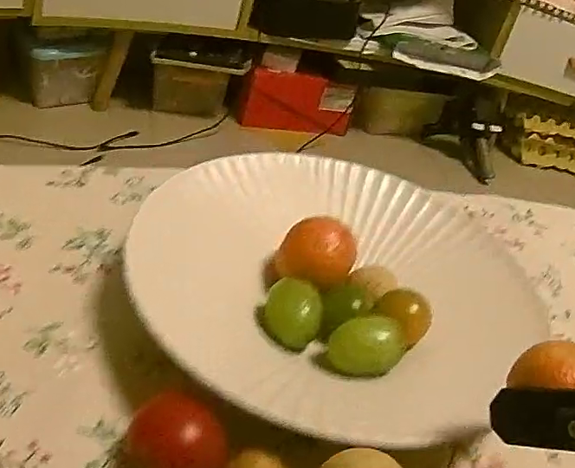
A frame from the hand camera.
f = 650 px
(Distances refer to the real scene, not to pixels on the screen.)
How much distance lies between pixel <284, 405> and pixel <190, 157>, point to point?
94 centimetres.
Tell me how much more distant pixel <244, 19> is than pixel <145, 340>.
86 centimetres.
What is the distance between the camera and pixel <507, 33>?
126 centimetres.
